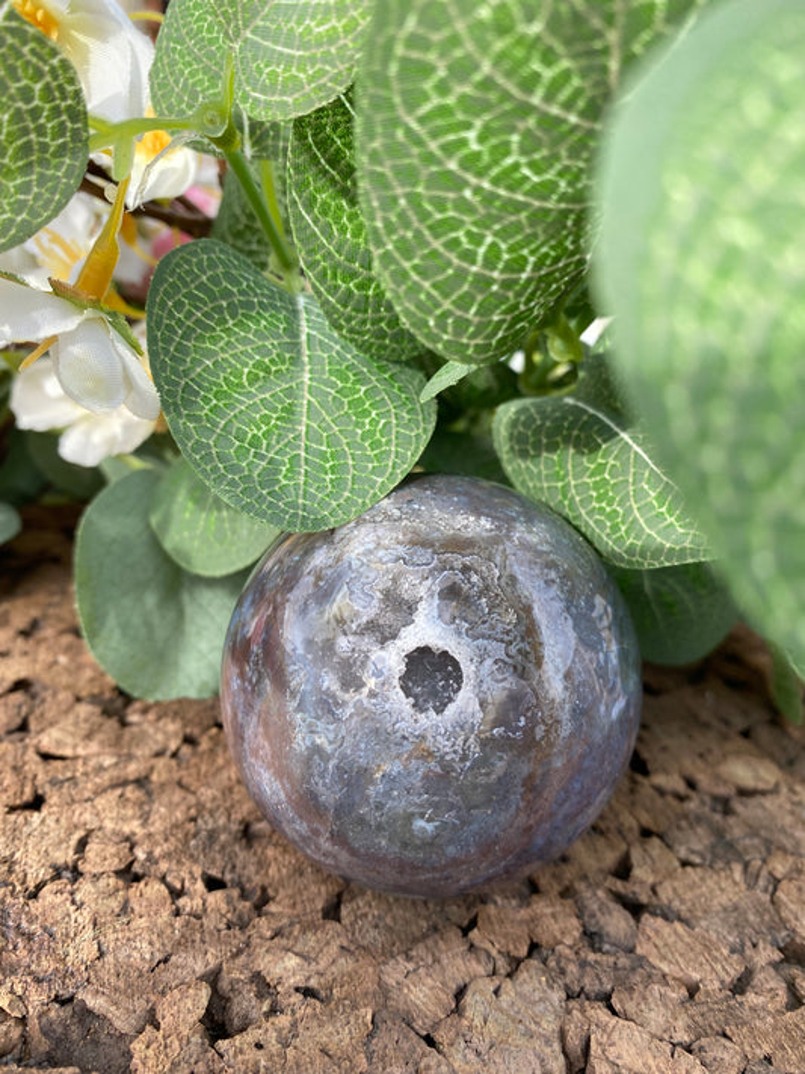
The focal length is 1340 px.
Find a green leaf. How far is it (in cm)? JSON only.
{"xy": [275, 395], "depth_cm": 20.7}
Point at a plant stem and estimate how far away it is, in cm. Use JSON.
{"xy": [262, 210], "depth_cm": 22.0}
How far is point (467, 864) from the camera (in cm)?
19.9
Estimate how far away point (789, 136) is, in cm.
13.7
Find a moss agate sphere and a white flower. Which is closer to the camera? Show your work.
Moss agate sphere: pixel (432, 688), depth: about 19.3 cm
White flower: pixel (73, 419), depth: about 25.9 cm
Comparison: 19.3 < 25.9
Closer: moss agate sphere
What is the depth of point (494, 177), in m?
0.171
